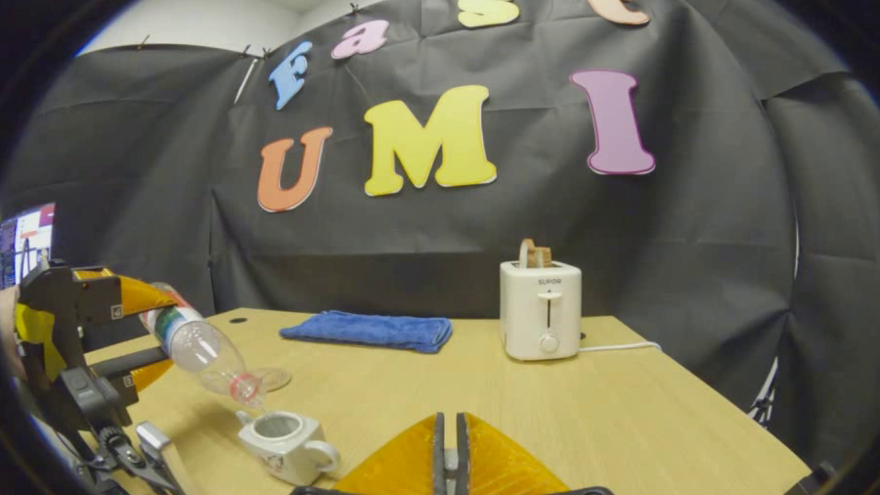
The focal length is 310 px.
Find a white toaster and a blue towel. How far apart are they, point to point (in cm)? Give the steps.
White toaster: at (542, 291), depth ≈ 44.3 cm
Blue towel: at (398, 332), depth ≈ 58.6 cm
Gap across the image ≈ 25.6 cm
Depth gap = 58.6 − 44.3 = 14.3 cm
Straight-line distance = √(gap across the image² + depth gap²) = √(25.6² + 14.3²) = 29.3 cm
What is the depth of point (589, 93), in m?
0.52
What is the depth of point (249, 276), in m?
0.90
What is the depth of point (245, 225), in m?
0.88
